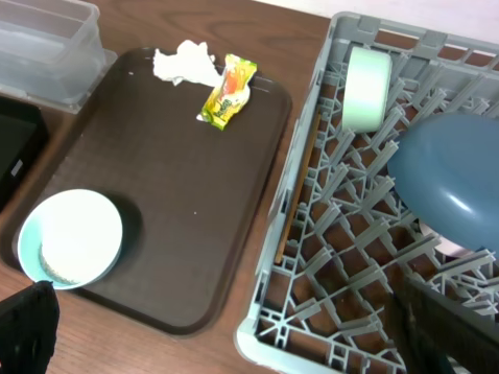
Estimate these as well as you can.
How close are the fingertips to the rack near (x=325, y=301), distance-wise? Answer in m.
=> 0.336 m
